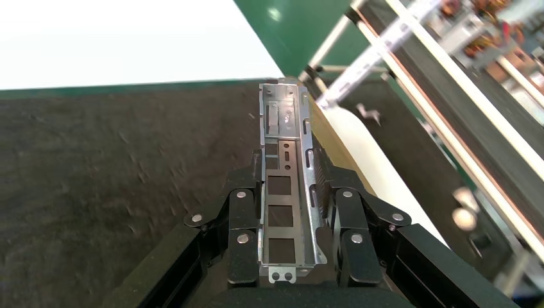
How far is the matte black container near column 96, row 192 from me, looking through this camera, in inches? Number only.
8.7

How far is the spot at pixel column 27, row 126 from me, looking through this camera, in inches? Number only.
8.7

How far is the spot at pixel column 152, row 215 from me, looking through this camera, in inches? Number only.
9.1

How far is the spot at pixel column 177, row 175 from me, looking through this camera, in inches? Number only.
10.3

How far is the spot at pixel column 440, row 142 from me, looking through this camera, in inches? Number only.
59.4

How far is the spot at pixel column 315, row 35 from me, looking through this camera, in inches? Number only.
79.9

